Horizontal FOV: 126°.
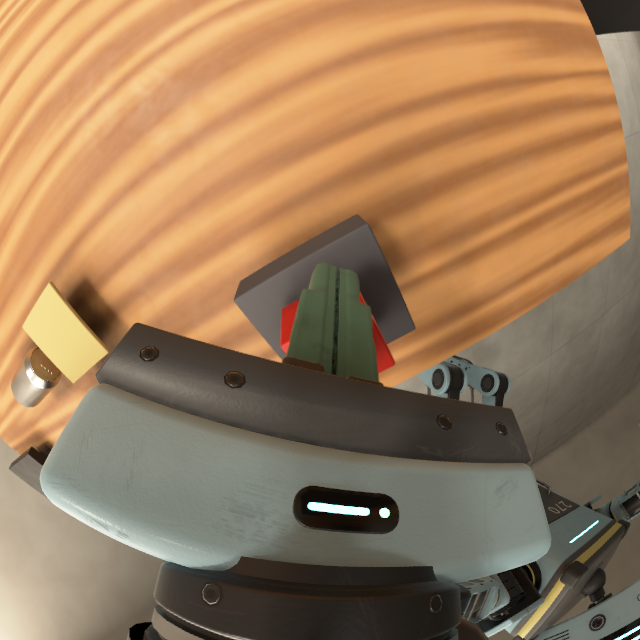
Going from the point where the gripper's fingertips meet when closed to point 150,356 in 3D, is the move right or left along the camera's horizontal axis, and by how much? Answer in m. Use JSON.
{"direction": "left", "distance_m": 0.044}

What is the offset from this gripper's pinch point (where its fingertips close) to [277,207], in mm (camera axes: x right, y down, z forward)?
(-47, -88, 111)

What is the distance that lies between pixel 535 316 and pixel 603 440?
279.5cm

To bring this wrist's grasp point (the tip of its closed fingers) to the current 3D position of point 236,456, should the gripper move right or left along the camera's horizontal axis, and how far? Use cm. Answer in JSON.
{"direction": "left", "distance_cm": 2.1}

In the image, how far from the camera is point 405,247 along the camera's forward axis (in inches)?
11.63

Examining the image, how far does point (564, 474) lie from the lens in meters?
2.209

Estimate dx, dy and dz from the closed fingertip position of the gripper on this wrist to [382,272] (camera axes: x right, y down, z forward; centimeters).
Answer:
(4.2, -1.8, 7.2)

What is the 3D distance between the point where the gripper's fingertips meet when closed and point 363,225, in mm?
76

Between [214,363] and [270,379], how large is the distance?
13 mm

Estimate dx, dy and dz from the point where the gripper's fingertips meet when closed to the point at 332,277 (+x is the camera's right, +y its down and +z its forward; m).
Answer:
(-0.001, 0.000, -0.017)

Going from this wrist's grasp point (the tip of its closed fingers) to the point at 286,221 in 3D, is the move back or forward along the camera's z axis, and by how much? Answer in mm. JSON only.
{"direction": "forward", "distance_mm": 119}

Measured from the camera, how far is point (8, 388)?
13.63 inches

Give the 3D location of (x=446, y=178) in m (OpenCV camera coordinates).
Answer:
(0.131, -0.146, 0.258)

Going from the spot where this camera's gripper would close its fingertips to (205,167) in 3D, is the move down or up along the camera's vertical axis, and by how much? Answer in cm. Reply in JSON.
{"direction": "up", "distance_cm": 12.3}

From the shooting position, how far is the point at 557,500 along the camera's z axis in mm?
497

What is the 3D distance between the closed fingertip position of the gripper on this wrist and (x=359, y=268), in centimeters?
7.5

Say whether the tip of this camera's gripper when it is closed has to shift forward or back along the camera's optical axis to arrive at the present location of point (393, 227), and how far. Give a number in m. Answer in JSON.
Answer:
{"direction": "forward", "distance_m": 0.131}

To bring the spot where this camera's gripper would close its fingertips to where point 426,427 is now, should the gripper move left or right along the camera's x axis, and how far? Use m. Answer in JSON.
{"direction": "right", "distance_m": 0.018}

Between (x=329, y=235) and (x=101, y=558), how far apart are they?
2526 millimetres

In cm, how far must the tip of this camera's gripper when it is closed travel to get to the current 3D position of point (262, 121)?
18.2
